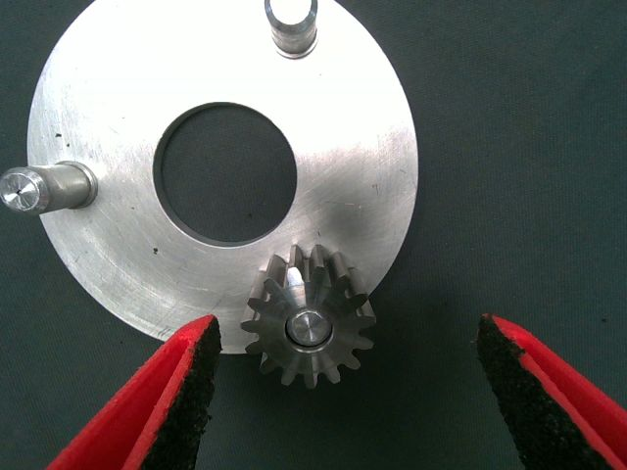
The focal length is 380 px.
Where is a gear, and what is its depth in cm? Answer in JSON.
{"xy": [308, 310], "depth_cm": 10.8}
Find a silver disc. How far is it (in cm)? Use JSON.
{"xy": [135, 64], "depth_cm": 12.4}
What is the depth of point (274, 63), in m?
0.12
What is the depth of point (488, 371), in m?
0.09
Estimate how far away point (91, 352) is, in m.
0.15
